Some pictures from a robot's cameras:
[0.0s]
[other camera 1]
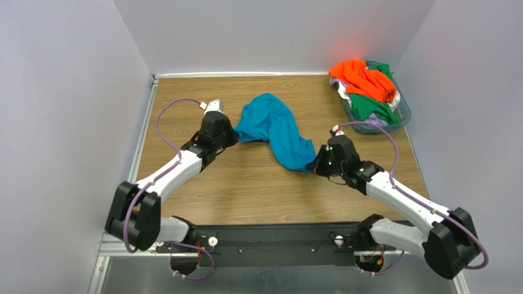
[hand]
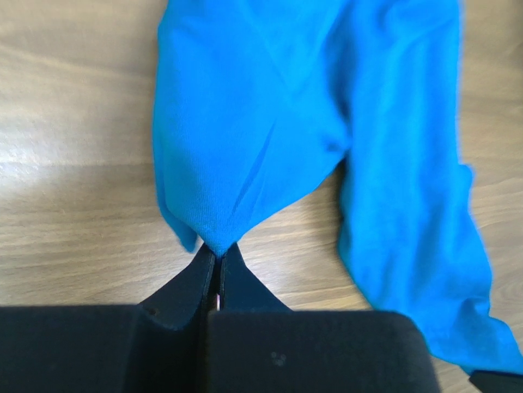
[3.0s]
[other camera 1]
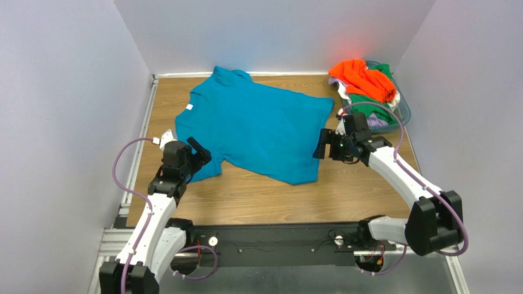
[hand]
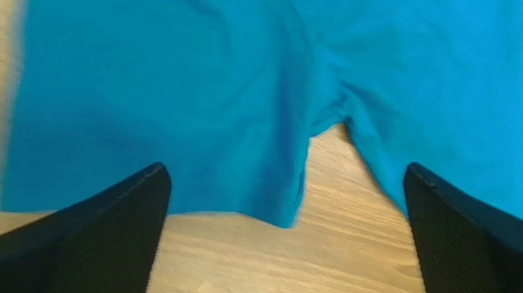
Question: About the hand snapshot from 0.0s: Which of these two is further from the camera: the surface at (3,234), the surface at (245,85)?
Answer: The surface at (245,85).

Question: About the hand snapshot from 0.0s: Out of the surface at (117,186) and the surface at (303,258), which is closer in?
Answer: The surface at (117,186).

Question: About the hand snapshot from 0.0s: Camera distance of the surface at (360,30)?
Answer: 27.7 cm.

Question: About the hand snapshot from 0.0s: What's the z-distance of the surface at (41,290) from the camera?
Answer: 18.9 cm.

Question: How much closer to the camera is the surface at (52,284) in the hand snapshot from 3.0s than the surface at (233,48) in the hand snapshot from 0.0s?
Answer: 13.8 cm.

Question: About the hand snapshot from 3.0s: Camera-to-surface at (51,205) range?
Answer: 21.3 cm.

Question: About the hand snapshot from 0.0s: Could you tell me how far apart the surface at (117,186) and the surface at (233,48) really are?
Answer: 11.3 cm.

